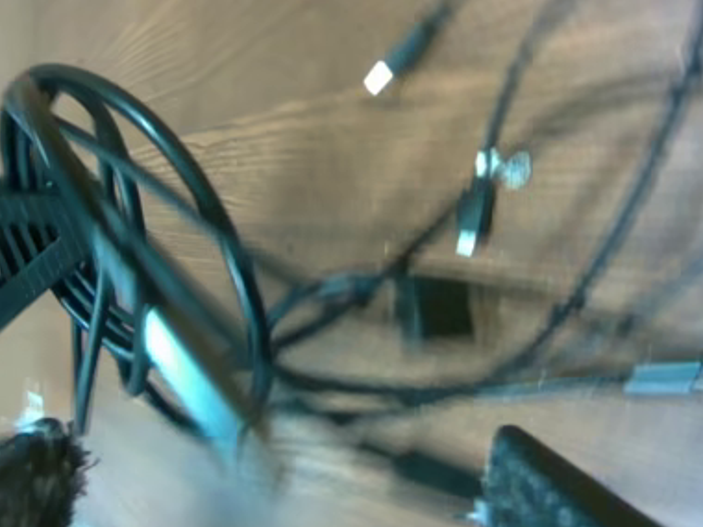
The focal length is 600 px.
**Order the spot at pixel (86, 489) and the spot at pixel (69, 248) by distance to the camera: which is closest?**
The spot at pixel (69, 248)

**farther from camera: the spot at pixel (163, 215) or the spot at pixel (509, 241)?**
The spot at pixel (163, 215)

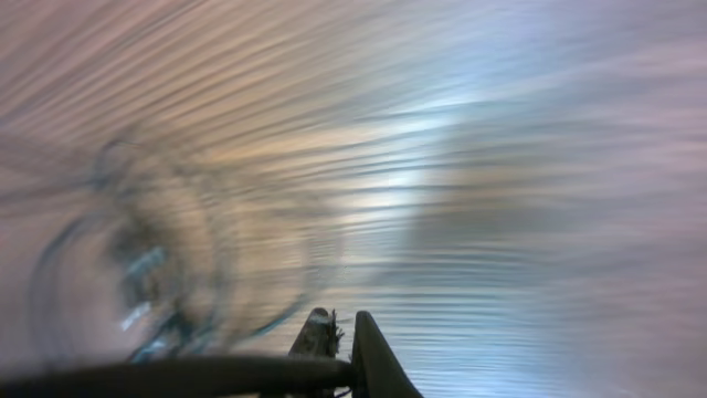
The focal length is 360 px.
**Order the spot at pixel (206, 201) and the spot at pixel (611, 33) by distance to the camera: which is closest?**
The spot at pixel (611, 33)

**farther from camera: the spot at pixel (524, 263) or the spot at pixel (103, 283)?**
The spot at pixel (103, 283)

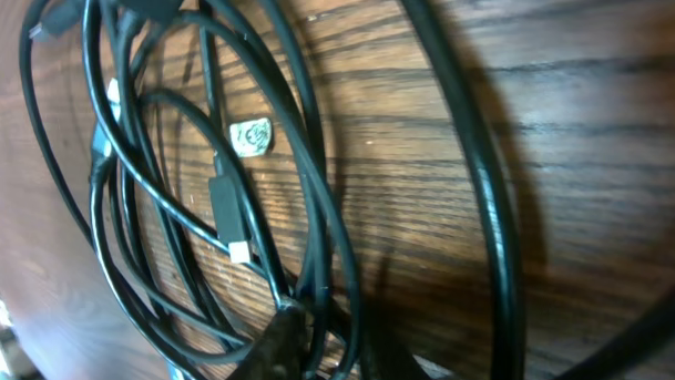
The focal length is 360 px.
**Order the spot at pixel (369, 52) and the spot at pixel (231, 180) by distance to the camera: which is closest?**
The spot at pixel (369, 52)

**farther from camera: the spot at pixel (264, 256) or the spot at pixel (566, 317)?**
The spot at pixel (264, 256)

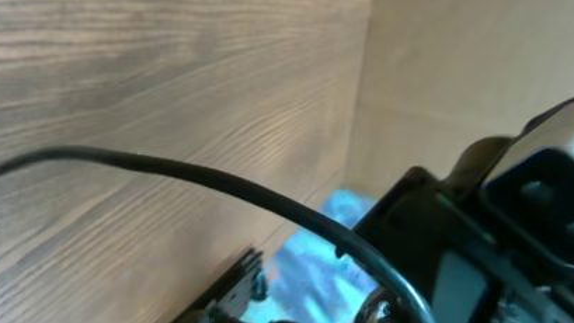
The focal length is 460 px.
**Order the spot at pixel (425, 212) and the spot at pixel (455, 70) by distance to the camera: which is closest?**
The spot at pixel (425, 212)

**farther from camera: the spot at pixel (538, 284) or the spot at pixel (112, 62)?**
The spot at pixel (112, 62)

